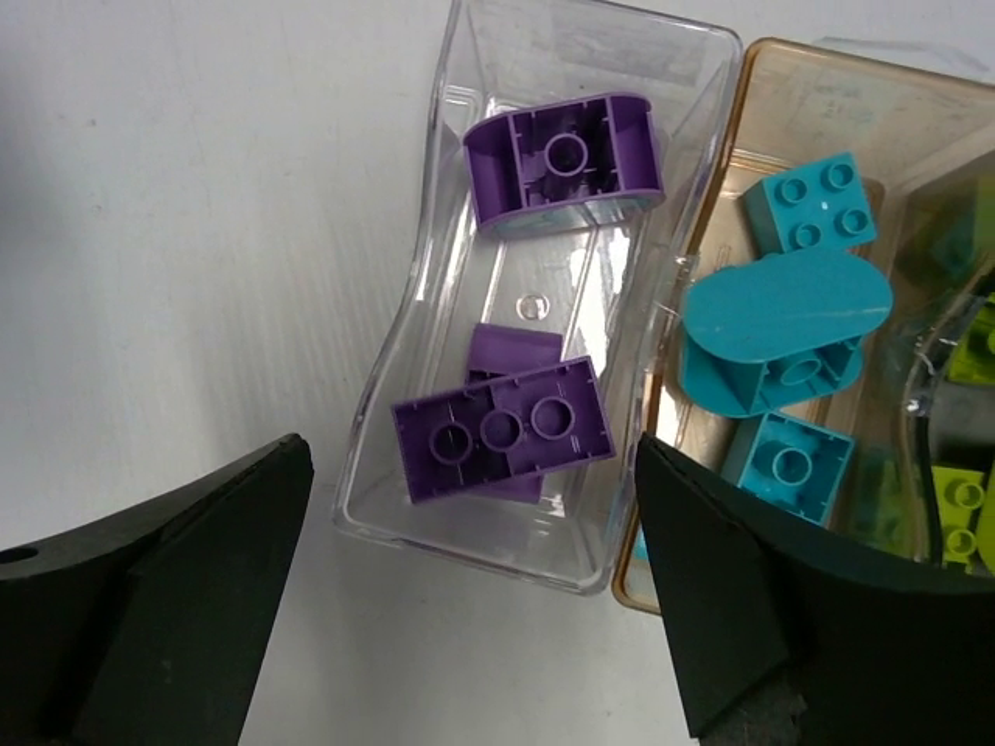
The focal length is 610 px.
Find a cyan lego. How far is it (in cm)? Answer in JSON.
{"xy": [810, 205], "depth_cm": 20.3}
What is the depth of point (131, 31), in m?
0.237
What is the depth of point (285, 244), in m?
0.236
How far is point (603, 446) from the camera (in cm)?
18.3
